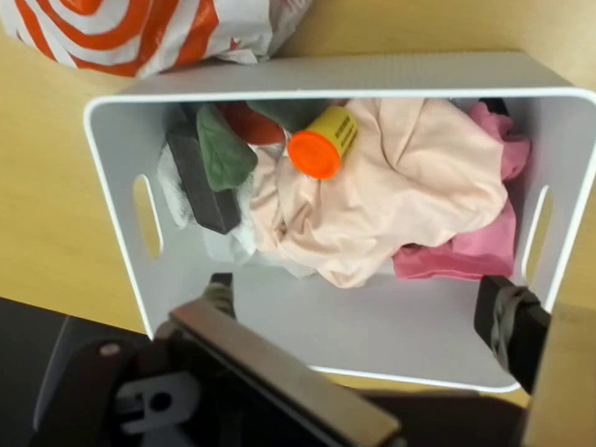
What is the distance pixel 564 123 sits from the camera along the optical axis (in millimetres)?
353

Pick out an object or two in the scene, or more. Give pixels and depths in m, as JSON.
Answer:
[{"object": "green cloth", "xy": [225, 152], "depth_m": 0.397}, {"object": "peach cloth", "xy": [405, 180], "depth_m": 0.409}, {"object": "pink cloth", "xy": [483, 244], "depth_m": 0.462}]

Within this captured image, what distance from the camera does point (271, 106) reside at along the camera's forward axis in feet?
1.288

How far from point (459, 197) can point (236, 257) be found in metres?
0.309

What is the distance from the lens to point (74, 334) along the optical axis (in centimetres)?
79.4

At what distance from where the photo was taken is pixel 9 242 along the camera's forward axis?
67.7 cm

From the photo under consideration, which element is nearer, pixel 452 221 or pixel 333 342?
pixel 452 221

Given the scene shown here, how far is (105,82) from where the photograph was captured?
509 millimetres

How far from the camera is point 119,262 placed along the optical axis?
657 millimetres

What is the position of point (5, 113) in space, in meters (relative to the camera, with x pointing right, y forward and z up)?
(-0.367, 0.553, 0.139)

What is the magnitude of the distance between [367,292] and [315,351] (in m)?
0.105

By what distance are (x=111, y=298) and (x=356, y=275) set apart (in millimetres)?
418

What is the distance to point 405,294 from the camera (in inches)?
21.45

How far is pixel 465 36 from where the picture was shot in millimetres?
433

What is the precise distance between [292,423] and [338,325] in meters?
0.449

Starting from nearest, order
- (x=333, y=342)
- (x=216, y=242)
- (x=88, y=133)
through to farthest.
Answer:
(x=88, y=133), (x=333, y=342), (x=216, y=242)

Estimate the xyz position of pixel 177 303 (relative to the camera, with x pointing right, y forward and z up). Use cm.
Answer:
(-14.4, 53.9, -9.6)

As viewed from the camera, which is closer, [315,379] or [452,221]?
[315,379]
